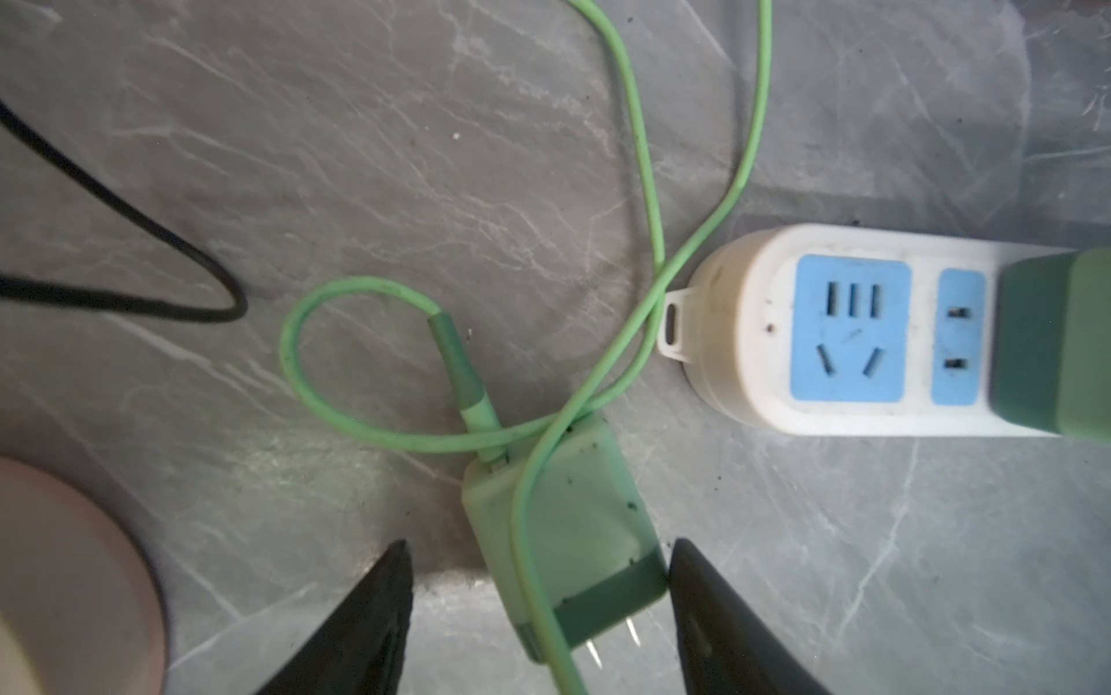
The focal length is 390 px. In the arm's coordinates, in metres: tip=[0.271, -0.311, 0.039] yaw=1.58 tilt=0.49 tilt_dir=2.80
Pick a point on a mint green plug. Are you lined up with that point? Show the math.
Mint green plug: at (559, 529)
Spot straight below the gripper: (544, 560)
Gap right in the image ≈ 0.003 m
Gap up in the image ≈ 0.009 m
Image right, in the arm's axes = (cos(yaw), sin(yaw)) = (cos(1.58), sin(1.58)) = (-0.009, 1.000)
Image up, in the arm's axes = (-sin(yaw), cos(yaw)) = (-1.000, -0.009)
Move = gap right · image right + gap up · image up = 0.003 · (-0.009, 1.000) + 0.009 · (-1.000, -0.009) = (-0.009, 0.003) m
Target = tip + move = (0.271, -0.311) + (-0.009, 0.003) = (0.262, -0.308) m
Distance to move = √((-0.009)² + 0.003²) = 0.009 m
Lined up (within 0.02 m)? 0.009 < 0.02, so yes
